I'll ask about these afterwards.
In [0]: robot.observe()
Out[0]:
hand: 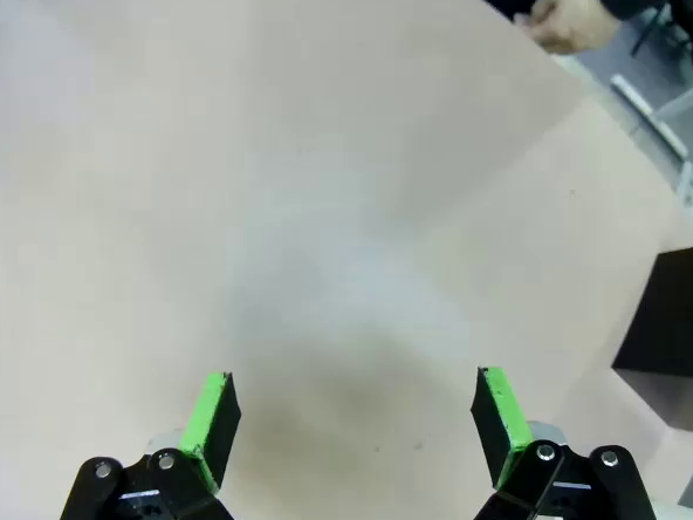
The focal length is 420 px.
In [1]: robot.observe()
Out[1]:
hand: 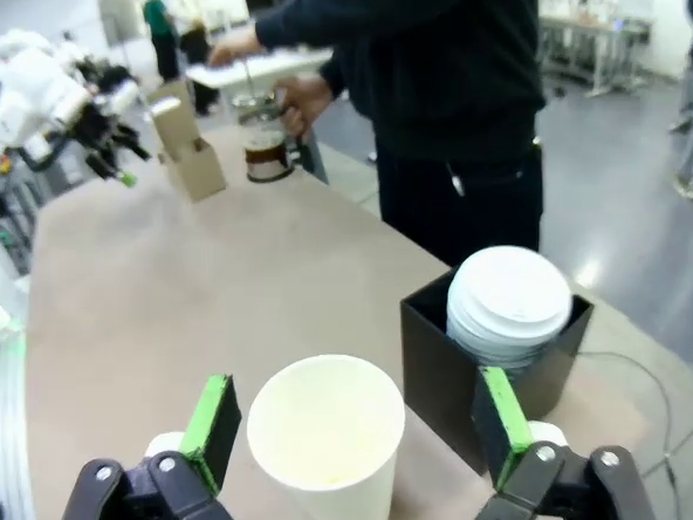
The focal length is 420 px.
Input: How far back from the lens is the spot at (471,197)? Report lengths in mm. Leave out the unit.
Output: 670
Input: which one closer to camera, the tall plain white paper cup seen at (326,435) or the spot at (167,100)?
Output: tall plain white paper cup seen at (326,435)
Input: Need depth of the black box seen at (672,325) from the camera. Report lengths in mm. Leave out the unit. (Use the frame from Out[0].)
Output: 241
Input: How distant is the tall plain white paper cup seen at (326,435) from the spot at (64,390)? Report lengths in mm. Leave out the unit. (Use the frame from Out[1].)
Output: 404
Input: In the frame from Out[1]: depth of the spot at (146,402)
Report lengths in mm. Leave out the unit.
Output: 440
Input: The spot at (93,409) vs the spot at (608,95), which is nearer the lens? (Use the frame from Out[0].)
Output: spot at (93,409)
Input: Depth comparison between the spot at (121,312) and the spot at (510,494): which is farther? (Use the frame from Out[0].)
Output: spot at (121,312)
